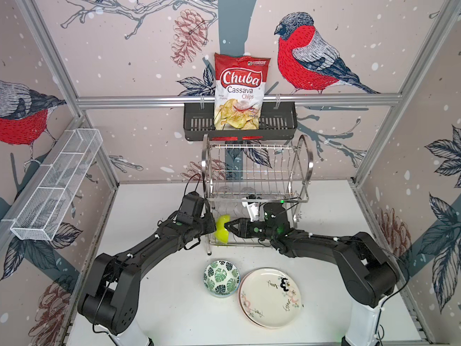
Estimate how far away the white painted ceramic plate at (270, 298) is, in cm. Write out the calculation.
Edge pixels: (238, 298), (302, 298)
True size ≈ 20.9 cm
Size in the image = 302 − 238 = 64 px
Focal length ≈ 260 px
Depth = focal length × true size ÷ size in the image = 260 × 20.9 ÷ 64 = 84.9 cm
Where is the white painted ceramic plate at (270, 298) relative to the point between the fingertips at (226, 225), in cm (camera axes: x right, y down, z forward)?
14.2, 23.6, -6.8
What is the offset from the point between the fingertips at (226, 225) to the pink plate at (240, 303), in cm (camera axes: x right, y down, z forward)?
4.2, 24.5, -8.8
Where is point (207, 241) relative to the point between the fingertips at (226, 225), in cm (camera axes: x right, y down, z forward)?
-7.1, 6.1, 1.6
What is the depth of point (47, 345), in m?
0.806
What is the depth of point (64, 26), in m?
0.785
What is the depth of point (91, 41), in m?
0.820
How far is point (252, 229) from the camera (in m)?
0.832
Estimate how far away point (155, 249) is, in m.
0.562
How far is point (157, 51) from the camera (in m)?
0.850
